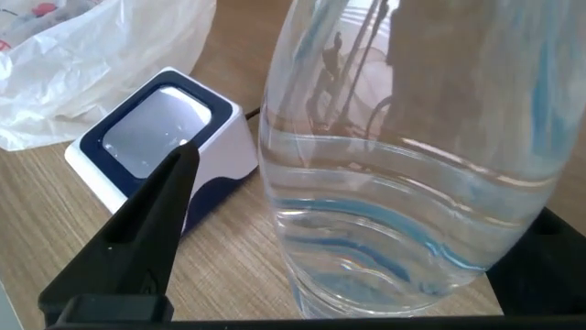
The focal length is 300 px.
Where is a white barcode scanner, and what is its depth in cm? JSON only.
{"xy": [176, 114], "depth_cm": 21.8}
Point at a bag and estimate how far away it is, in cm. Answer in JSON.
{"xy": [86, 49], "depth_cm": 25.1}
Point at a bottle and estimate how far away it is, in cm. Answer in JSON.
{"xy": [424, 104], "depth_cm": 24.6}
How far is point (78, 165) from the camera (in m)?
0.22
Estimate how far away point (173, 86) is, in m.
0.23
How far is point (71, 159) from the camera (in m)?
0.22
